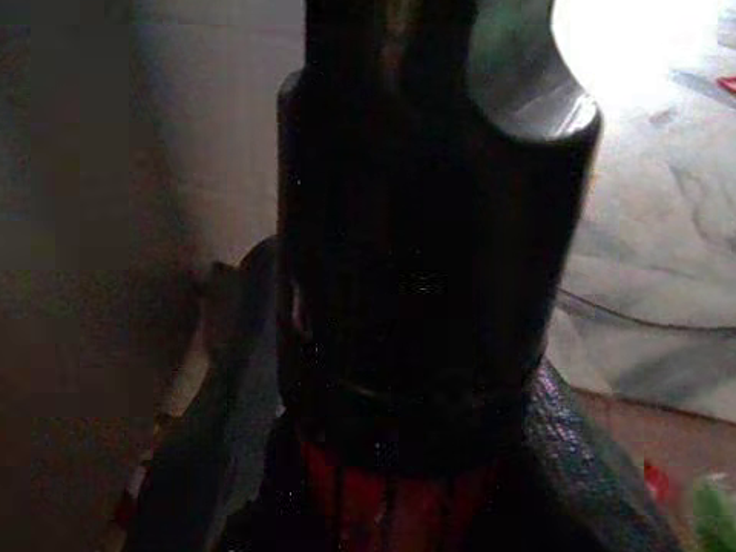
Tell me the distance from the viewpoint to the spot at pixel 253,422.
=> 63 millimetres
Give me the range from the camera to the spot at pixel 542,459.
=> 64 millimetres
From this vantage point, how far off is the spot at pixel 215,46?
=> 692 millimetres
is the spot at pixel 388,515 further away than 30 millimetres from cam
=> Yes
quick check: the spot at pixel 600,330 or the spot at pixel 497,445 closer to cam?
=> The spot at pixel 497,445
Looking at this photo, what's the depth of the spot at pixel 732,344?
=> 1041 millimetres
